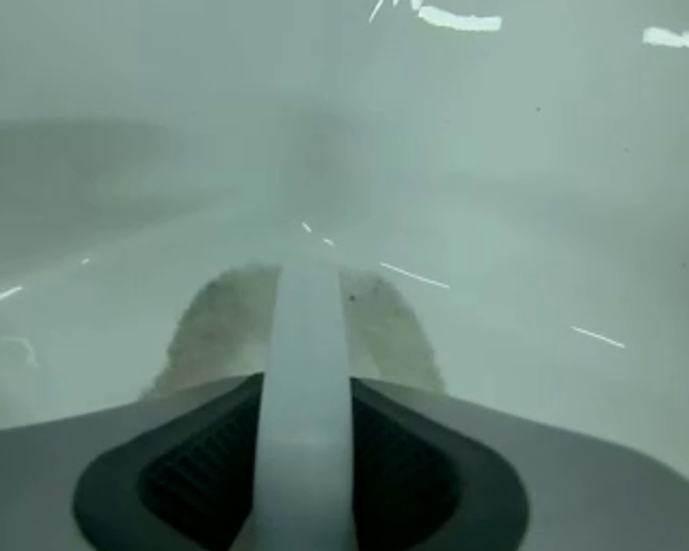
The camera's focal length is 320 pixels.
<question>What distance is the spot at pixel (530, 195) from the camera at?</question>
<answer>26.8 centimetres.</answer>
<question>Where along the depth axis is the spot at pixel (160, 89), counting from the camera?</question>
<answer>22.2 centimetres.</answer>
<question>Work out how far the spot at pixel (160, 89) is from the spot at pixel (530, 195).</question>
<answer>33.9 centimetres.</answer>
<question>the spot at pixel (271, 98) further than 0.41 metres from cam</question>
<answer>Nope.</answer>
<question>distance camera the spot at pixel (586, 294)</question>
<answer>25.5 centimetres.</answer>
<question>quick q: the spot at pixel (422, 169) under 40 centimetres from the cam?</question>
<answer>Yep.</answer>
